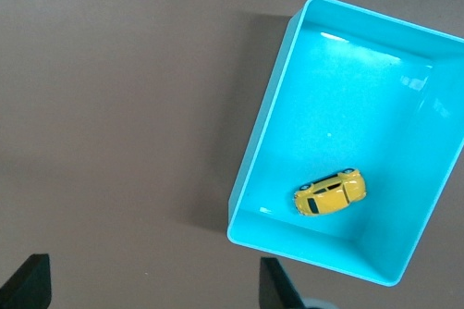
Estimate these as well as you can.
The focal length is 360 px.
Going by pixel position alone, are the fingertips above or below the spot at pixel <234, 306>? above
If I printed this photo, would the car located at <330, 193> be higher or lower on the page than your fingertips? higher
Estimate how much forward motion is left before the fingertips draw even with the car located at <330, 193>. 347 millimeters
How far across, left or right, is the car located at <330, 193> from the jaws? 231 millimeters to the right
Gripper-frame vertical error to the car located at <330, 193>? 67 millimeters down
